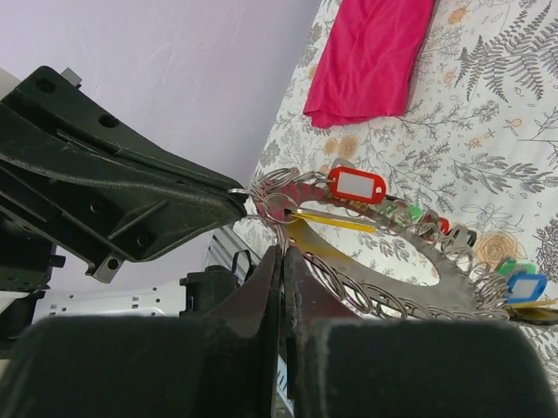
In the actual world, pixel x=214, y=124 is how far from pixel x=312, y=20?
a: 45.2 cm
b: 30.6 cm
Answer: b: 30.6 cm
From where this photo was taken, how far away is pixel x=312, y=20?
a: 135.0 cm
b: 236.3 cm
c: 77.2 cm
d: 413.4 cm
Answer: c: 77.2 cm
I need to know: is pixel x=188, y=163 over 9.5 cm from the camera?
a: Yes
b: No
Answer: a: Yes
